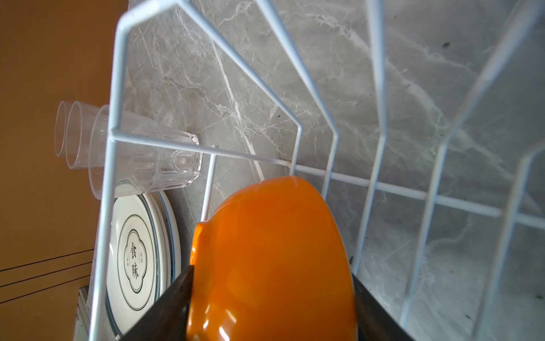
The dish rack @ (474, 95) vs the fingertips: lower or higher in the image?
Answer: higher
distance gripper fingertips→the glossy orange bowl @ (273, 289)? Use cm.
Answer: 2.7 centimetres
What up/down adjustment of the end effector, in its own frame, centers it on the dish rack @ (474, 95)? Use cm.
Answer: up by 7.3 centimetres
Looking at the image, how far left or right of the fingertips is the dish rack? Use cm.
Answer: right by 11.3 centimetres
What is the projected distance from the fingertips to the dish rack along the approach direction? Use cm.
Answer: 4.4 centimetres
